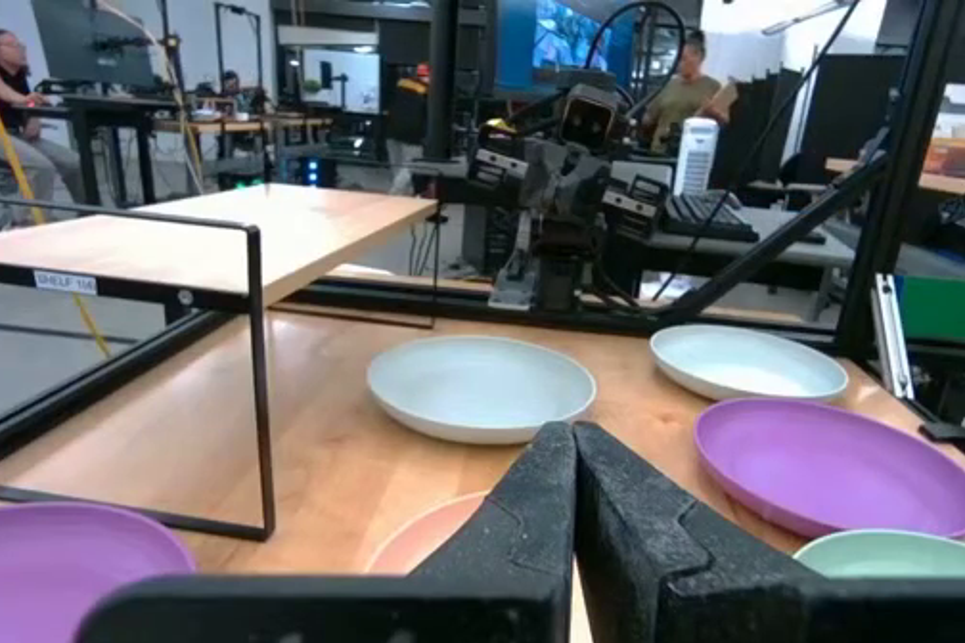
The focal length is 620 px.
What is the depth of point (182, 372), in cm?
56.6
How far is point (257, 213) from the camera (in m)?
0.522
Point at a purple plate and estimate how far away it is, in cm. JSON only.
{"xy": [822, 467], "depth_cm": 47.9}
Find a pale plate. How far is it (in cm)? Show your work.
Pixel: (728, 362)
Opposite edges: (655, 361), (839, 364)
Size in the image = sqrt((839 - 655)**2 + (364 - 361)**2) = 184 px
Actual size ~ 19.8 cm
Depth = focal length * actual size / size in the image = 620 * 19.8 / 184 = 66.7 cm
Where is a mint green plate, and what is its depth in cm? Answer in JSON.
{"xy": [874, 552], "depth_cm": 35.5}
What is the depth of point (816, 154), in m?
3.562
